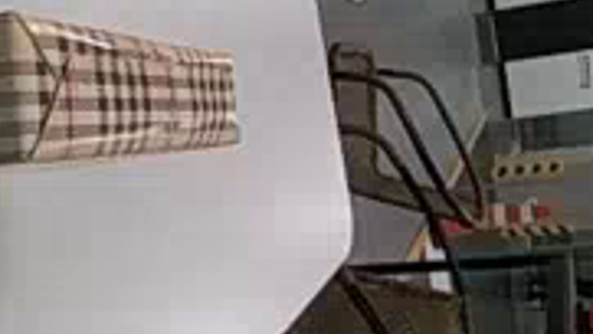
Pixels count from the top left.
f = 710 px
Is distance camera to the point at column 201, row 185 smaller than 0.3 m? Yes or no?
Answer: no
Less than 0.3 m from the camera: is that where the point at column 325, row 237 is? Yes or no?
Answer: no
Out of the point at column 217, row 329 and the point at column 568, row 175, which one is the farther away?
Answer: The point at column 568, row 175 is the farther one.
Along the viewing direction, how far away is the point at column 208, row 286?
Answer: 0.47 m from the camera.
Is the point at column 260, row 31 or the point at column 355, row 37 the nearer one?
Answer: The point at column 260, row 31 is nearer the lens.
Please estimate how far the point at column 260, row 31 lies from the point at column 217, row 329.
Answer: That's roughly 0.23 m.
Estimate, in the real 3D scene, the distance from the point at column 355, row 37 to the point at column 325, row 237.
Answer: approx 3.64 m
